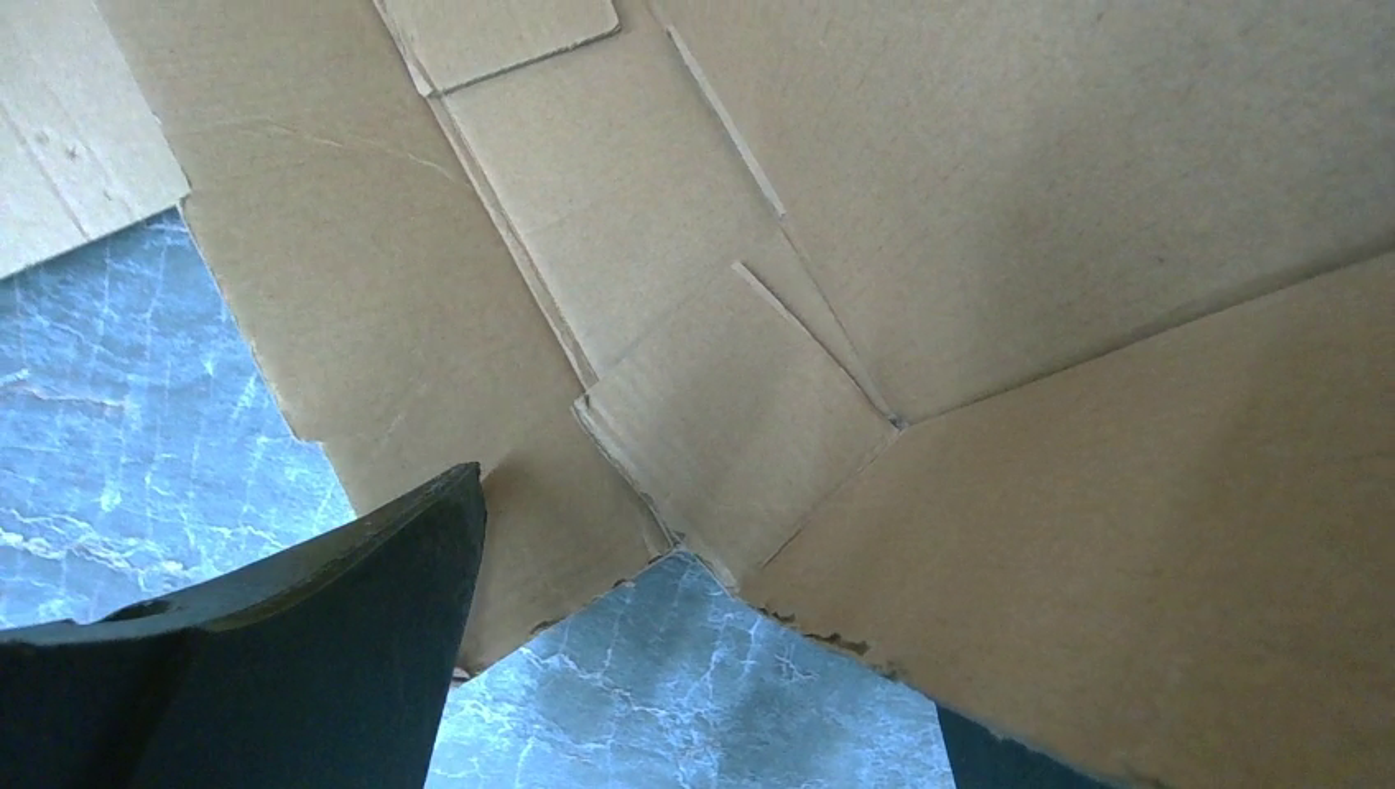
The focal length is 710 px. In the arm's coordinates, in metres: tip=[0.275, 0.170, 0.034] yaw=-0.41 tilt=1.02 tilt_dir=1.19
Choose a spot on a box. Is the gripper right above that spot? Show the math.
Box: pixel (874, 296)
Spot straight below the gripper: (690, 478)
Error right in the picture ≈ 0.042 m
Error up in the picture ≈ 0.040 m
Picture right, in the arm's axes = (cos(yaw), sin(yaw)) = (cos(-0.41), sin(-0.41)) = (0.917, -0.399)
Picture up, in the arm's axes = (-sin(yaw), cos(yaw)) = (0.399, 0.917)
Move = error right × picture right + error up × picture up = 0.042 × (0.917, -0.399) + 0.040 × (0.399, 0.917) = (0.054, 0.020) m
New position = tip + move = (0.275, 0.170) + (0.054, 0.020) = (0.329, 0.190) m
Distance to move = √(0.054² + 0.020²) = 0.058 m
Lined up (within 0.02 m)? 0.058 ≥ 0.02, so no
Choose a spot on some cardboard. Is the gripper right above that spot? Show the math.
Cardboard: pixel (89, 171)
Spot straight below the gripper: (690, 478)
Error right in the picture ≈ -0.151 m
Error up in the picture ≈ 0.077 m
Picture right, in the arm's axes = (cos(yaw), sin(yaw)) = (cos(-0.41), sin(-0.41)) = (0.917, -0.399)
Picture up, in the arm's axes = (-sin(yaw), cos(yaw)) = (0.399, 0.917)
Move = error right × picture right + error up × picture up = -0.151 × (0.917, -0.399) + 0.077 × (0.399, 0.917) = (-0.108, 0.131) m
New position = tip + move = (0.275, 0.170) + (-0.108, 0.131) = (0.167, 0.301) m
Distance to move = √((-0.108)² + 0.131²) = 0.170 m
Lined up (within 0.02 m)? 0.170 ≥ 0.02, so no
